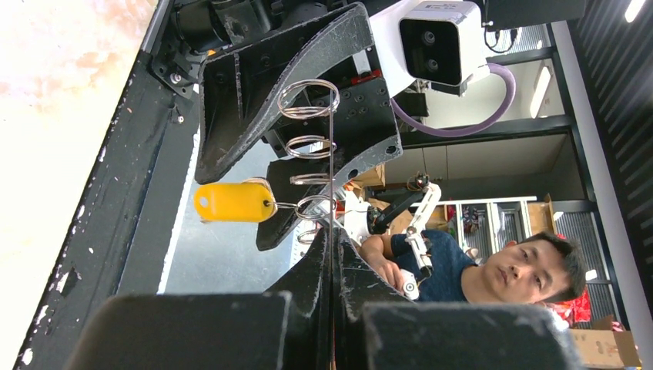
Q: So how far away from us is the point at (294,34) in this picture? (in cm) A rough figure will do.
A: 18 cm
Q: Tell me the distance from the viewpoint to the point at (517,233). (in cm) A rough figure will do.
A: 355 cm
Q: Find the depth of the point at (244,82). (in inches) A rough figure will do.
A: 8 in
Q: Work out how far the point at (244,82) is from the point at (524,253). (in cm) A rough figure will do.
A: 101 cm
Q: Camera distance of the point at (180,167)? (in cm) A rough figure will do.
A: 44 cm
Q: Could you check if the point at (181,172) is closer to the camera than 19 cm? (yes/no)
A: no
